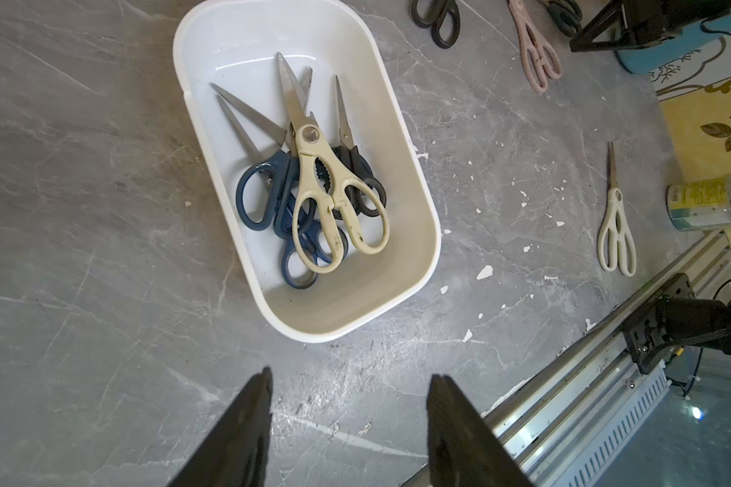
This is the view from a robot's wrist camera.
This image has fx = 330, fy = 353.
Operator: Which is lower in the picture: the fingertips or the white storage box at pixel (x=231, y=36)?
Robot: In the picture, the fingertips appear lower than the white storage box at pixel (x=231, y=36).
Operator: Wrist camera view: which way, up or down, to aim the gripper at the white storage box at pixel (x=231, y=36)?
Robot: Up from the camera's view.
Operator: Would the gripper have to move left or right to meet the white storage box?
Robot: Left, that's it.
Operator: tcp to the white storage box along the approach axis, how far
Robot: Looks like 9.3 in.
